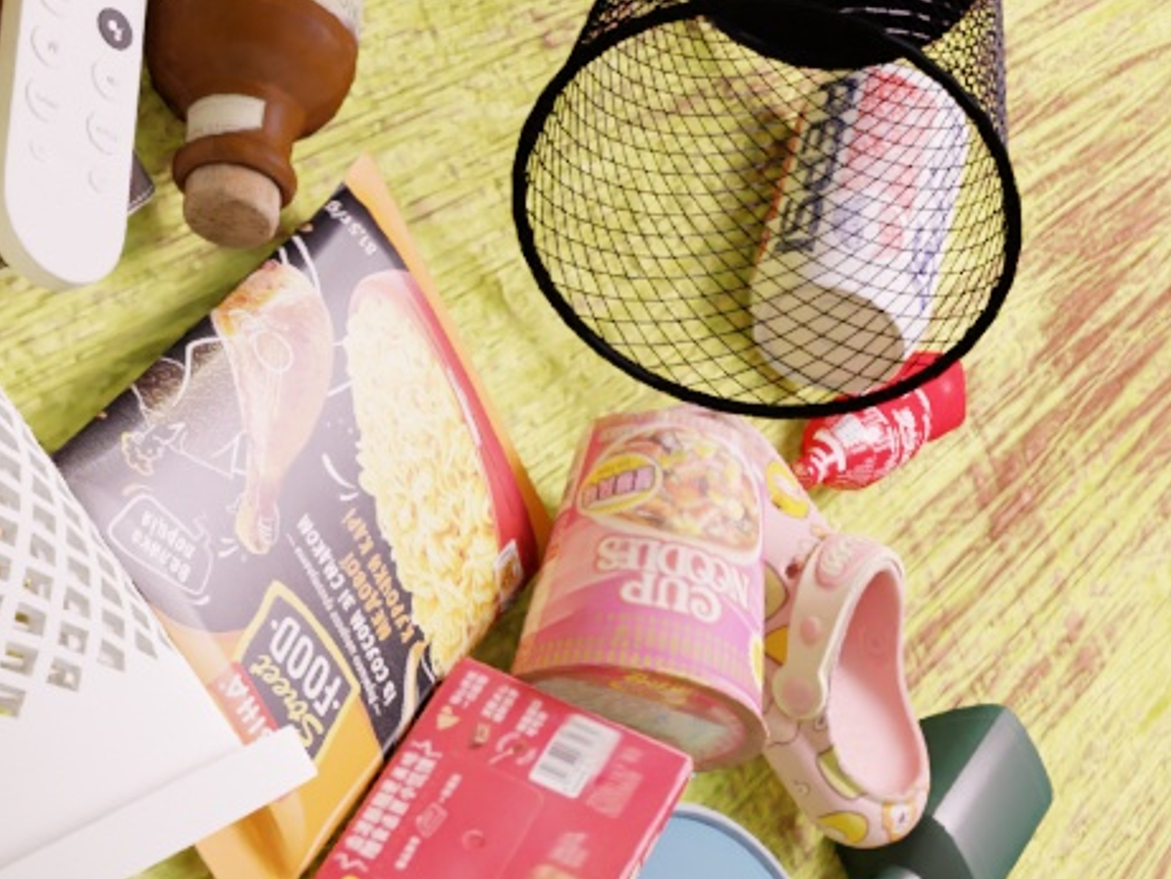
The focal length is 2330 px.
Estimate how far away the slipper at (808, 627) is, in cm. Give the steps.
Edges: (750, 423), (878, 848)
Real size across the line of sight ≈ 17.6 cm
Apparent size = √((878 − 750)² + (848 − 423)²) = 444 px
Distance = focal length × real size ÷ apparent size = 2330 × 17.6 ÷ 444 = 92.4 cm
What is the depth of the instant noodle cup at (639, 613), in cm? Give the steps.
Edges: (698, 410), (700, 771)
Real size across the line of sight ≈ 13.0 cm
Apparent size = √((700 − 698)² + (771 − 410)²) = 361 px
Distance = focal length × real size ÷ apparent size = 2330 × 13.0 ÷ 361 = 83.9 cm
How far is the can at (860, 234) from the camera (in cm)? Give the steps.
Edges: (914, 69), (809, 401)
Real size across the line of sight ≈ 15.2 cm
Apparent size = √((914 − 809)² + (401 − 69)²) = 348 px
Distance = focal length × real size ÷ apparent size = 2330 × 15.2 ÷ 348 = 101.8 cm
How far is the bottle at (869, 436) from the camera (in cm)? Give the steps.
Edges: (794, 469), (967, 402)
Real size across the line of sight ≈ 8.3 cm
Apparent size = √((967 − 794)² + (469 − 402)²) = 186 px
Distance = focal length × real size ÷ apparent size = 2330 × 8.3 ÷ 186 = 104.0 cm
